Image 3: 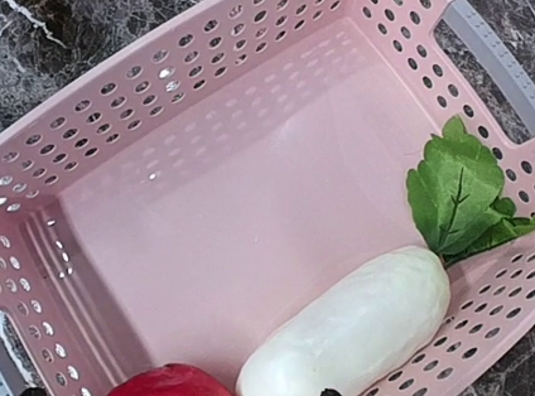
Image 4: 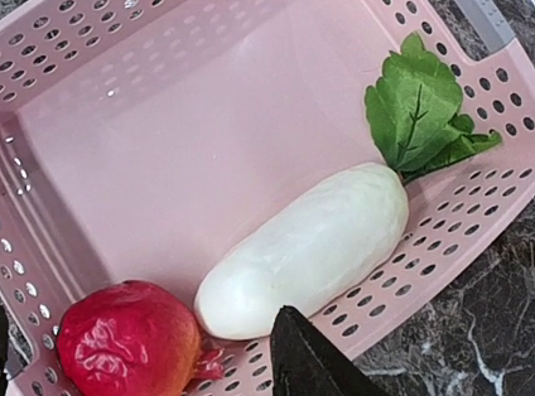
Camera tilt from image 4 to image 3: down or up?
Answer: up
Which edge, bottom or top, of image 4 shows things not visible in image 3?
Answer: bottom
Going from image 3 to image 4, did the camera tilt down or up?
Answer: down
